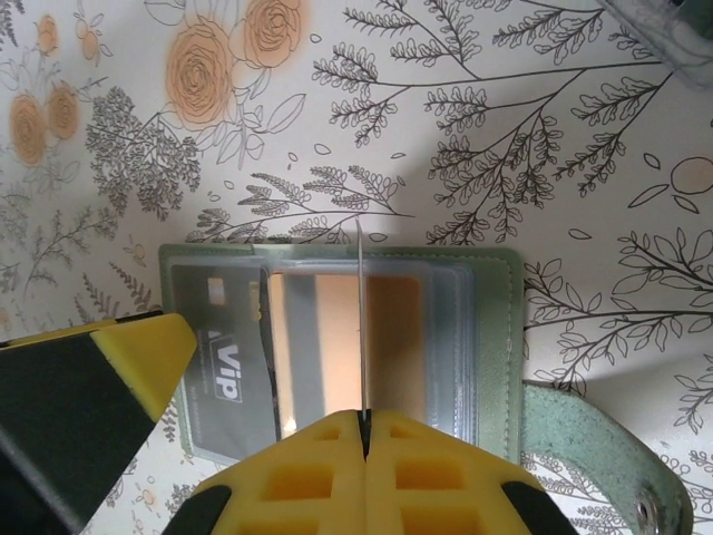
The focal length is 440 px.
depth at the point at (x=334, y=39) (millimetres): 144
the point at (x=523, y=70) z distance from camera (millimetres): 117
measured distance the point at (x=572, y=44) to the point at (x=693, y=184) (millimetres): 46
distance from camera to the point at (x=693, y=184) (millimetres): 103
farther of the point at (x=345, y=214) and the point at (x=556, y=261): point at (x=345, y=214)
